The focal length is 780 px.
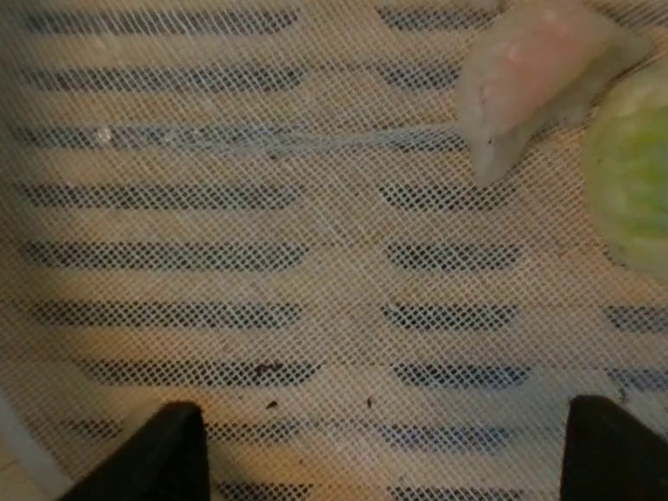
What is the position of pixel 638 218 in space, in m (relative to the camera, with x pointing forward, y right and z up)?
(0.163, 0.064, 0.007)

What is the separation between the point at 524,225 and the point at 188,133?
8.1 centimetres

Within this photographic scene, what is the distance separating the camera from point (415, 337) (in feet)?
0.585

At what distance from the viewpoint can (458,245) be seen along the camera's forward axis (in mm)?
178

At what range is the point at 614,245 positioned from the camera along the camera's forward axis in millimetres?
171

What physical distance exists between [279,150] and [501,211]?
5.3 cm

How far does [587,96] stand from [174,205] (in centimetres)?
9.7

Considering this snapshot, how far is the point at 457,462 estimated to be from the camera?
6.91 inches

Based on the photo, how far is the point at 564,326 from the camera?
0.175 meters

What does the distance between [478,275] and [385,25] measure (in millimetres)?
62

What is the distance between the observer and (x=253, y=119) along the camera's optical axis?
18.4cm

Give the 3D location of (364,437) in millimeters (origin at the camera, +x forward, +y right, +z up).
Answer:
(178, 7, -43)

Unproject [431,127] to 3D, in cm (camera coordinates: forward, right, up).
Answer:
(18.0, 2.3, 2.8)

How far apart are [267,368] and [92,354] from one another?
4.2 cm

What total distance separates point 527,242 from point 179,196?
0.081 m

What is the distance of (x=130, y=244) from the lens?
18.5cm

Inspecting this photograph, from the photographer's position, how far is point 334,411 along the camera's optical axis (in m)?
0.179

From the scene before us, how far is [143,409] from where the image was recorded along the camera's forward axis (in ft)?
0.599
